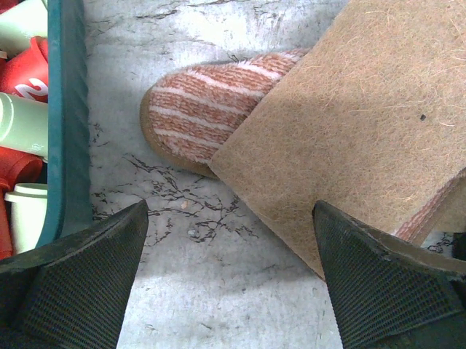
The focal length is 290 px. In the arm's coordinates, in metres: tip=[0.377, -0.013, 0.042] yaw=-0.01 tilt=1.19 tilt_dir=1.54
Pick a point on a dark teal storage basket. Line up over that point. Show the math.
Dark teal storage basket: pixel (68, 216)
Going straight down, the gripper lands at: (222, 219)
Error right in the image ≈ -0.067 m
Error up in the image ≈ -0.008 m
Image right, in the arm's axes = (cos(yaw), sin(yaw)) = (cos(-0.01), sin(-0.01)) = (1.000, -0.010)
Image up, in the arm's axes = (-sin(yaw), cos(yaw)) = (0.010, 1.000)
Move = error right * image right + error up * image up = -0.067 * (1.000, -0.010) + (-0.008) * (0.010, 1.000) = (-0.067, -0.007) m
New position = tip + move = (0.377, -0.013) + (-0.067, -0.007) = (0.310, -0.020) m
Length of the move = sqrt((-0.067)^2 + (-0.007)^2) = 0.067 m
Lined up before the move (within 0.02 m)? 0.067 >= 0.02, so no
